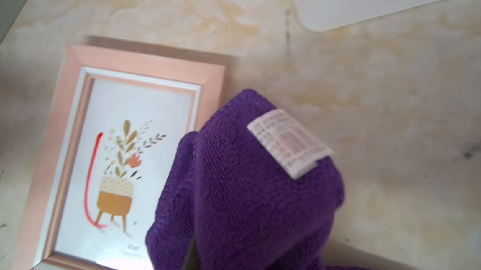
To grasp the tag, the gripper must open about 26mm.
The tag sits 71mm from the camera.
